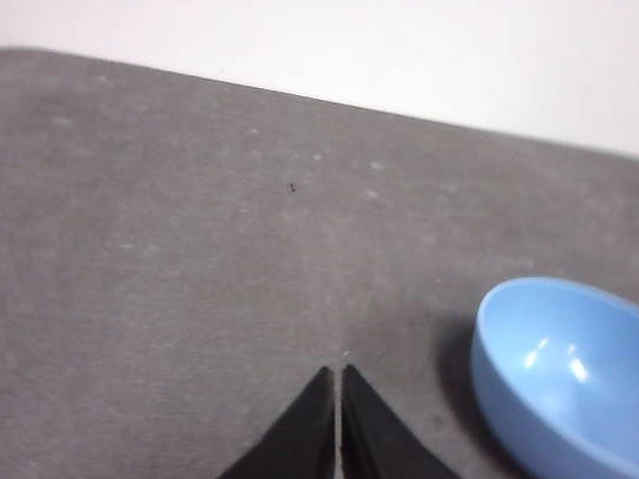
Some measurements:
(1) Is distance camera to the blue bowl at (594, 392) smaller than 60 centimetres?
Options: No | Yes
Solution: Yes
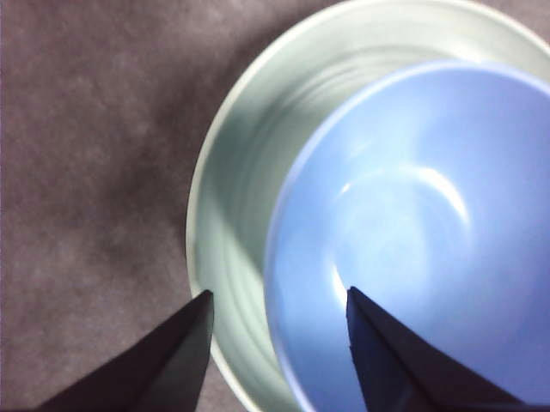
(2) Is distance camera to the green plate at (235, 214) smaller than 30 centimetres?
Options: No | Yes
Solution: Yes
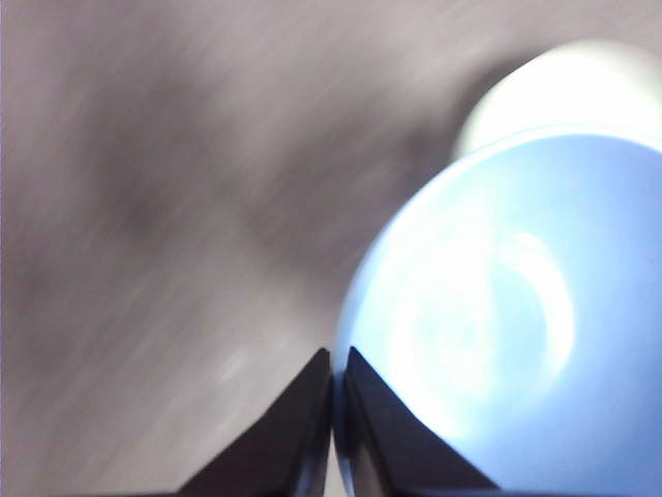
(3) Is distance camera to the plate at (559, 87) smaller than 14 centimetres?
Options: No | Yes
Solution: No
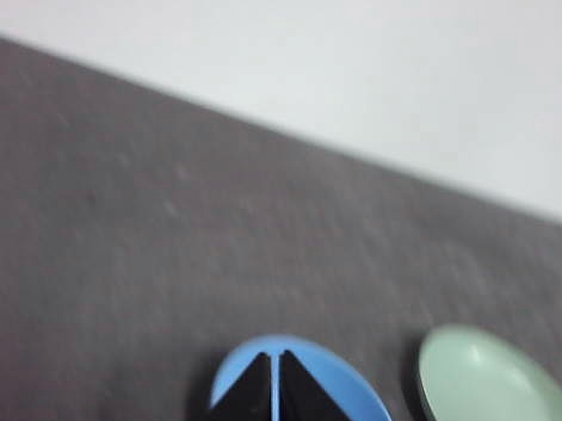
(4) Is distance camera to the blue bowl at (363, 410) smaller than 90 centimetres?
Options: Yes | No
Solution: Yes
